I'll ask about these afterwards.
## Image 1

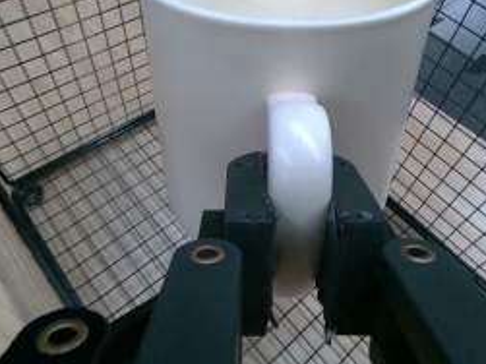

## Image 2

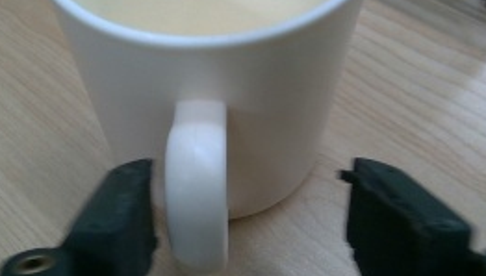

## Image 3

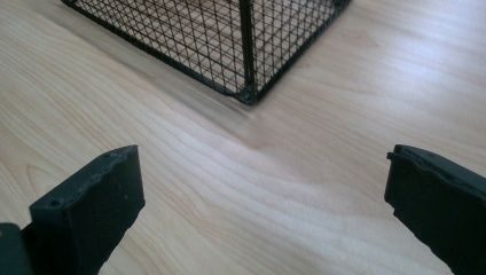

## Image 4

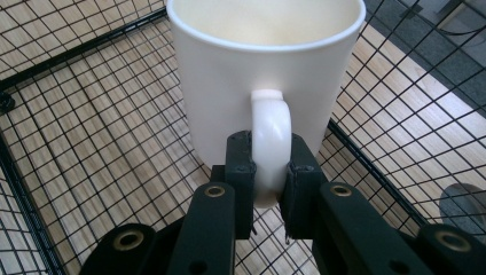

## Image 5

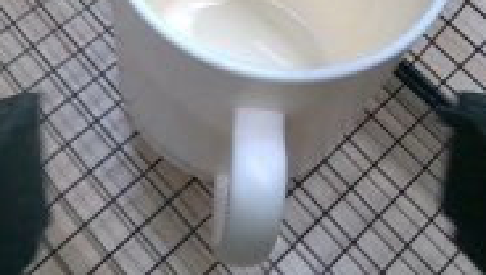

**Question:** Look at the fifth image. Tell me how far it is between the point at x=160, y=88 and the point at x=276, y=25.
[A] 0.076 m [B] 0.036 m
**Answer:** [A]

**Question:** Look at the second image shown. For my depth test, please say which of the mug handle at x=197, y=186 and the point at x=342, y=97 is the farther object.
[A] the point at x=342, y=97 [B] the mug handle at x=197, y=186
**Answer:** [A]

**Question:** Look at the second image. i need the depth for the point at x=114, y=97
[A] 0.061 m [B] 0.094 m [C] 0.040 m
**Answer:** [B]

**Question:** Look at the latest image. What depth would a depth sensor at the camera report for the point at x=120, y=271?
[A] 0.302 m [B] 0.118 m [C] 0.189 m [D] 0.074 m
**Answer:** [C]

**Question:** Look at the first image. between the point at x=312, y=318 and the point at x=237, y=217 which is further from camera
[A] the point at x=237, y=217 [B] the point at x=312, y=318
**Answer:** [B]

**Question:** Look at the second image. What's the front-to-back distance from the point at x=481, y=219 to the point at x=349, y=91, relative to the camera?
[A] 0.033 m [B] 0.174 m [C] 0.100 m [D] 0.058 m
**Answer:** [A]

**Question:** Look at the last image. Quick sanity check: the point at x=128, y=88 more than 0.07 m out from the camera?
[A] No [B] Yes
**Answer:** [B]

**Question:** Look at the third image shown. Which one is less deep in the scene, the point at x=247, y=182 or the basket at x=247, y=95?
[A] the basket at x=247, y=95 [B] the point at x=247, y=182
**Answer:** [B]

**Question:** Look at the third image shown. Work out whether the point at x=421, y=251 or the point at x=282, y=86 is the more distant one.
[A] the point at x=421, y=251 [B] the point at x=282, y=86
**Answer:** [B]

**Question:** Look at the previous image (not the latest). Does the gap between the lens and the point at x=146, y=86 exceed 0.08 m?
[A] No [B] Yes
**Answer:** [B]

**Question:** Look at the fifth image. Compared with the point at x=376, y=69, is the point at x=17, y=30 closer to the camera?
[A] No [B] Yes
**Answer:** [A]

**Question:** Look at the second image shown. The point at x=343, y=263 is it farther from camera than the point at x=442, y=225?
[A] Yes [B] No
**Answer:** [A]

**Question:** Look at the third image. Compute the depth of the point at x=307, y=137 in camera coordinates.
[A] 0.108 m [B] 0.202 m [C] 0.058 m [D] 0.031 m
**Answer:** [B]

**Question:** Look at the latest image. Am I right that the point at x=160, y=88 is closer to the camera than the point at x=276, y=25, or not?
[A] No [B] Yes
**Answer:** [B]

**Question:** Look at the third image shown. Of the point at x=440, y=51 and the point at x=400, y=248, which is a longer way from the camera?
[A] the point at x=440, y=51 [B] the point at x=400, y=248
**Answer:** [A]

